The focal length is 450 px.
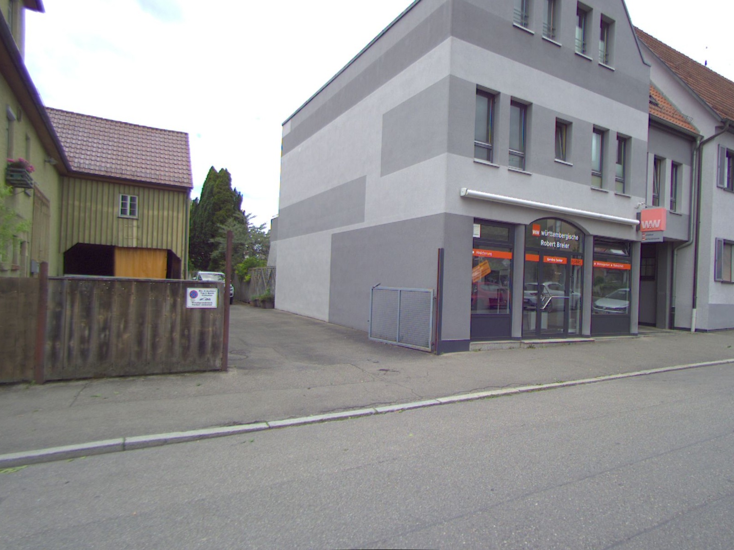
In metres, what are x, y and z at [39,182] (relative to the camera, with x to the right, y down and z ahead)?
(-11.12, -3.03, 15.92)

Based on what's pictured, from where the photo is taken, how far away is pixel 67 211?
67.2ft

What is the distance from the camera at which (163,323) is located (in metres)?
7.05

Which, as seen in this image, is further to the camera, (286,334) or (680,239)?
(680,239)

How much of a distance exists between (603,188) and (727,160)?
287 inches

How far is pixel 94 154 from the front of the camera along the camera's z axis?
21414mm

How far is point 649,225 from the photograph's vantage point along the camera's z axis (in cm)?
1256

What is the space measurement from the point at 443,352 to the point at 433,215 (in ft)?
9.49

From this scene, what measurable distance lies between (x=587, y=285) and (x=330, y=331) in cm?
711

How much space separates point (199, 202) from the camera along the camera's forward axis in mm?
30382

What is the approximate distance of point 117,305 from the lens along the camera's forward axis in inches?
266

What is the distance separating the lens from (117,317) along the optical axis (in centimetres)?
675

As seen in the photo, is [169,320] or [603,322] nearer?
[169,320]

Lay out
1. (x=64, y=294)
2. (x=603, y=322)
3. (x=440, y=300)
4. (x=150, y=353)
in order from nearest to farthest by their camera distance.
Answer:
(x=64, y=294), (x=150, y=353), (x=440, y=300), (x=603, y=322)

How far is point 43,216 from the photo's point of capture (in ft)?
55.8

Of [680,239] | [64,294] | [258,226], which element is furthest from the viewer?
[258,226]

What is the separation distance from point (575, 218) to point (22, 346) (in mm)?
11838

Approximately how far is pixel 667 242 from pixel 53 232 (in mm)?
24277

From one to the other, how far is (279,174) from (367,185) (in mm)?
8488

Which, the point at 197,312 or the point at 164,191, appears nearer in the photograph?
the point at 197,312

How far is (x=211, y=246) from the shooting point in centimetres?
3043

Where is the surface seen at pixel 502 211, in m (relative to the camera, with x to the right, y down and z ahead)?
(3.20, -1.45, 10.51)

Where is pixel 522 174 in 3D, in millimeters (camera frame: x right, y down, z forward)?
(3773, -2334, 10830)
